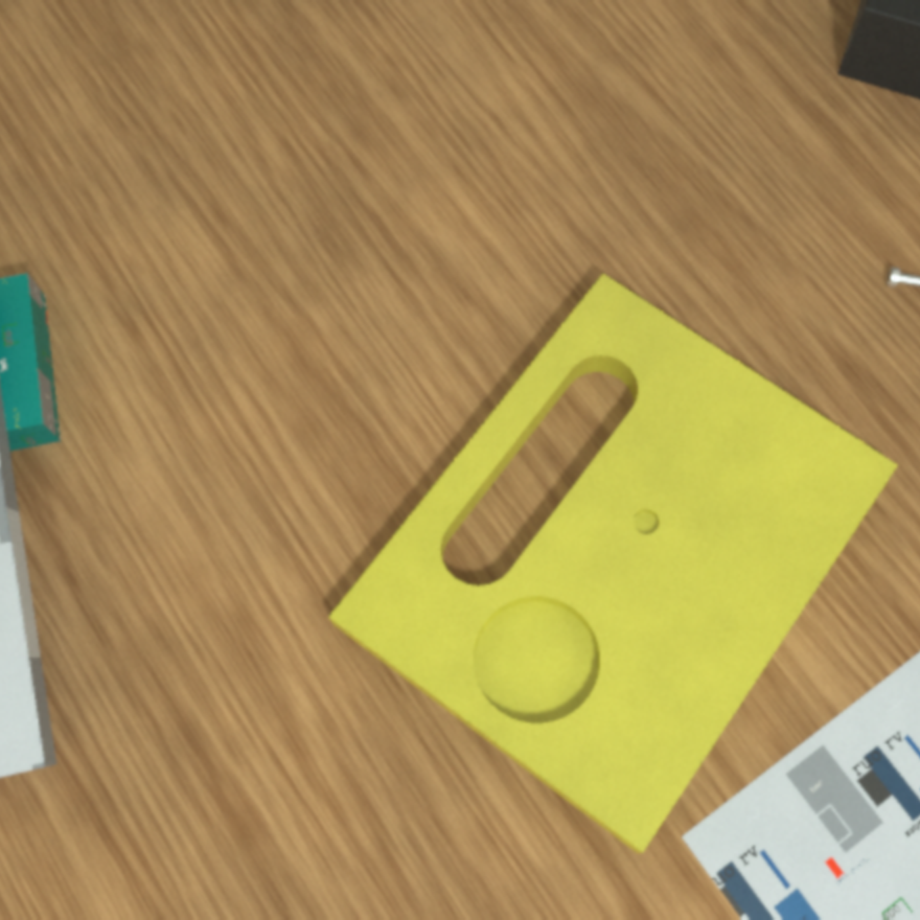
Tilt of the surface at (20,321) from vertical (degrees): 90°
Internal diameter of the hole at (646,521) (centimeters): 0.9 cm
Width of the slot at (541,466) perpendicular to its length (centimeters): 2.5 cm
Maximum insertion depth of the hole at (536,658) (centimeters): 0.8 cm
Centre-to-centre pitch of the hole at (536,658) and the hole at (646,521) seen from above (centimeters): 5.8 cm
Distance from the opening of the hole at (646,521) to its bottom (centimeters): 0.3 cm
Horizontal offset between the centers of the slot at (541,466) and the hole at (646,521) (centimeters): 3.9 cm
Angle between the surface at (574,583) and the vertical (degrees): 90°
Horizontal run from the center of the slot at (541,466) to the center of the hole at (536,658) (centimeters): 6.5 cm
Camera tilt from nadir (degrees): 19°
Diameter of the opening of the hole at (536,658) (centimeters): 4.1 cm
